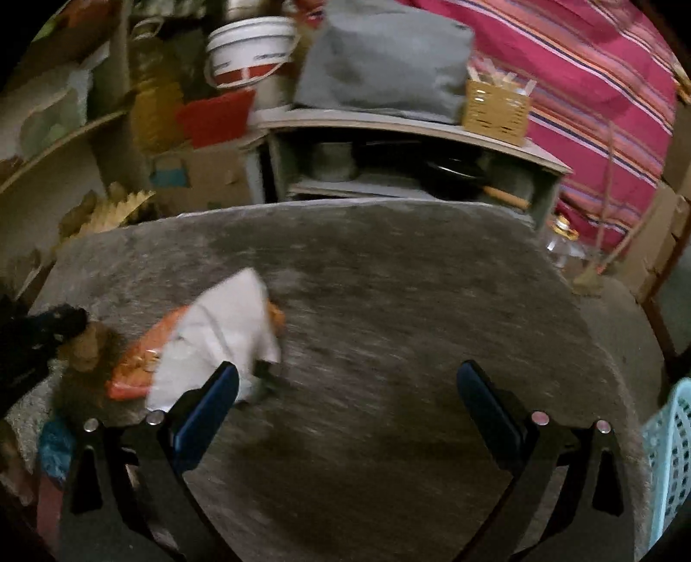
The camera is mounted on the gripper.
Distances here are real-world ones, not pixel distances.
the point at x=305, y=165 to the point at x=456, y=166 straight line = 0.424 meters
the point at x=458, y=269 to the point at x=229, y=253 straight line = 0.215 meters
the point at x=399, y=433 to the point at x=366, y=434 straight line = 0.018 meters
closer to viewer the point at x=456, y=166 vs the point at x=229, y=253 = the point at x=229, y=253
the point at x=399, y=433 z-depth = 0.130 meters
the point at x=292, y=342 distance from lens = 0.175 meters
